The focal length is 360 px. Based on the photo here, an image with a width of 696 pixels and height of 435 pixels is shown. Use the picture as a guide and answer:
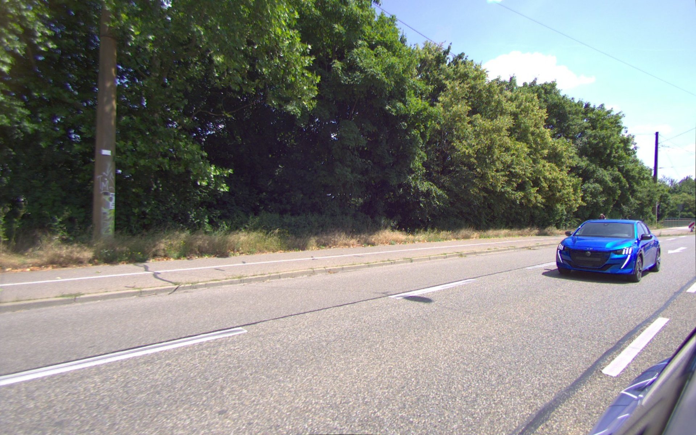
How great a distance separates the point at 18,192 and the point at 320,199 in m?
10.2

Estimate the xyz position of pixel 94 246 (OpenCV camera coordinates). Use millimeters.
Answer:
(-6429, 832, 9290)

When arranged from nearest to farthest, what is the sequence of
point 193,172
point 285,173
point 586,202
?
point 193,172 → point 285,173 → point 586,202

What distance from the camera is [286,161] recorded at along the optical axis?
15820 mm

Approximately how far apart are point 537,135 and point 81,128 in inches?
1014

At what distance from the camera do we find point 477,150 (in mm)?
22523

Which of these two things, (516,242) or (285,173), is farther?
(516,242)

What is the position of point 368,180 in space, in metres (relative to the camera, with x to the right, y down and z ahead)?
(1.32, -1.64, 18.63)

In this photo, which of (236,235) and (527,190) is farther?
(527,190)

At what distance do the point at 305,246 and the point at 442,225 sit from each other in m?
9.92

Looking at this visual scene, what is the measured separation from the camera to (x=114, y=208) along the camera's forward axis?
37.3ft

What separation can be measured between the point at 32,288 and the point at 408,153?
13.1m

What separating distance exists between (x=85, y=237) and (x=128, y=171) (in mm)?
2075

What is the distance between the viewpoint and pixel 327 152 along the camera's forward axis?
53.2 feet

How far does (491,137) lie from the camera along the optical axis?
1978 centimetres

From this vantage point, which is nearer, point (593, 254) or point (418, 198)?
point (593, 254)

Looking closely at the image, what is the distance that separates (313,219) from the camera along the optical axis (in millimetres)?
14967

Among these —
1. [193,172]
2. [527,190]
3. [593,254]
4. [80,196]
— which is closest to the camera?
[593,254]

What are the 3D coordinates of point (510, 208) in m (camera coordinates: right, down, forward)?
(11.21, -0.29, 24.14)

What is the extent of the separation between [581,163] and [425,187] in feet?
65.8

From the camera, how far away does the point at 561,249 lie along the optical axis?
944cm

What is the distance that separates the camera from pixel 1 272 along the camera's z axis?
308 inches

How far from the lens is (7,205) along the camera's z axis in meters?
10.5
